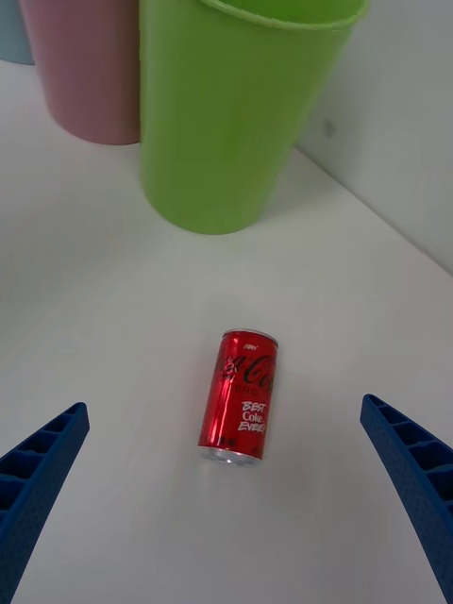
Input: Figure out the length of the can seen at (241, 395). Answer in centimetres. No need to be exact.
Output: That's around 10 centimeters.
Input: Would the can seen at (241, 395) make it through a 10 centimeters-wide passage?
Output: yes
